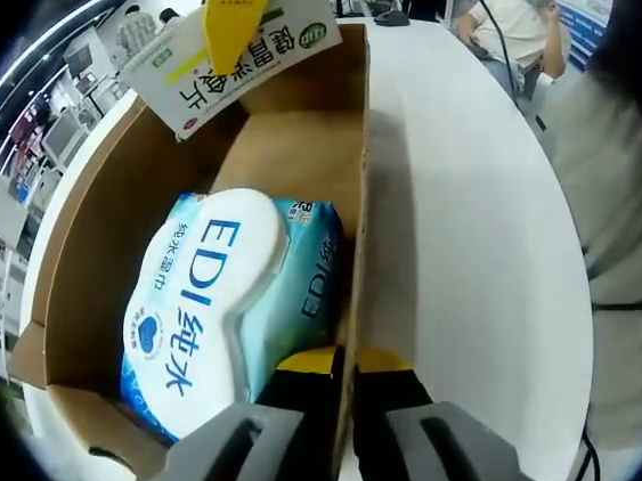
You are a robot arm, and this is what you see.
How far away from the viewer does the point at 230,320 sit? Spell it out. Eight centimetres.
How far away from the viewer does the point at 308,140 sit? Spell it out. Nineteen centimetres.
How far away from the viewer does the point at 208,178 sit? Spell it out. Nineteen centimetres.
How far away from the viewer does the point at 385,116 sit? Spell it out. Twenty centimetres.
